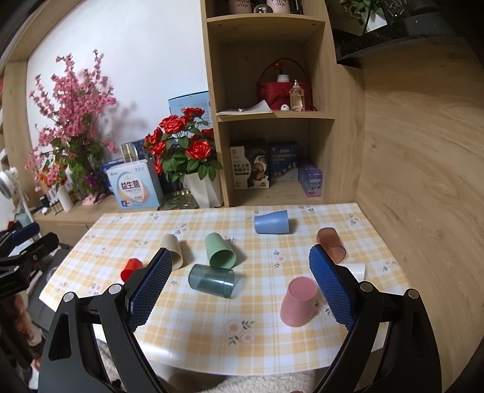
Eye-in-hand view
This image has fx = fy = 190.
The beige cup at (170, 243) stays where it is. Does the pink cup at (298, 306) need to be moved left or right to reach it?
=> Left.
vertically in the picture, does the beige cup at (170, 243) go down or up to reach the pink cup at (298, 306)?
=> Down.
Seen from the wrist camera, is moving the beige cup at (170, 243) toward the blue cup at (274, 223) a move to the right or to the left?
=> Right.
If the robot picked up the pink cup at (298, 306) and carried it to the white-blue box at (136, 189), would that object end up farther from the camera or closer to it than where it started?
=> Farther.
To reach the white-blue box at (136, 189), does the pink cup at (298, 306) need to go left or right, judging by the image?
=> Left.
